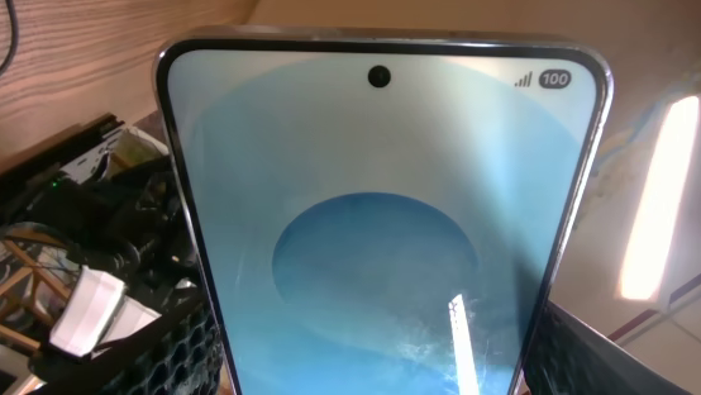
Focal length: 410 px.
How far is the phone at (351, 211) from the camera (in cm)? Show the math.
Real size ~ 7.3 cm
Edge pixels: (186, 211), (575, 211)
Size in pixels = 575 - 186 = 389 px
Depth = focal length * real size / size in pixels = 410 * 7.3 / 389 = 7.7 cm
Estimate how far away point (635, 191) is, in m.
2.19
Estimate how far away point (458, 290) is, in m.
0.09
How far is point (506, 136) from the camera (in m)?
0.07
